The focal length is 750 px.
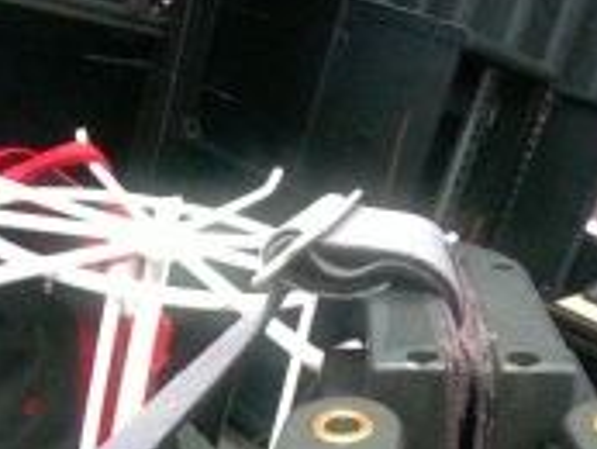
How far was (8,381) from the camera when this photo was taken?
1.312 ft

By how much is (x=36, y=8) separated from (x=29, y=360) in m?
0.998

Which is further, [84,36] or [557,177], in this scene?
[557,177]

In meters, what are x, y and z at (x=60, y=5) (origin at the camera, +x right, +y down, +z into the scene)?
(-0.385, -0.356, 1.289)

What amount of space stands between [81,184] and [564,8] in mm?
1923

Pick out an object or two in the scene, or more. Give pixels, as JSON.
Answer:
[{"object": "grey band", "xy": [367, 253]}]

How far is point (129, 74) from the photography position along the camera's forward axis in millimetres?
1497

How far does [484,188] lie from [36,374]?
1836 mm

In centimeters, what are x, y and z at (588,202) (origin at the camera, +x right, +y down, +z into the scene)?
(62.0, -4.8, 156.3)

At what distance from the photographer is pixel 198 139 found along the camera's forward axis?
155.1 cm

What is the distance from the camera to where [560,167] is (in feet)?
6.134

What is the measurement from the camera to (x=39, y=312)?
0.417 metres

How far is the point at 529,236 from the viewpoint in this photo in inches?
77.03

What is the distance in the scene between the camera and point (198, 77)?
4.967 ft

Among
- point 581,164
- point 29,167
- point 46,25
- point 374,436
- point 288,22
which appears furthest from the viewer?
point 581,164

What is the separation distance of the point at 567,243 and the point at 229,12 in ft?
2.848

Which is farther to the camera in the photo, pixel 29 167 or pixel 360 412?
pixel 29 167

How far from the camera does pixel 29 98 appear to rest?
53.25 inches
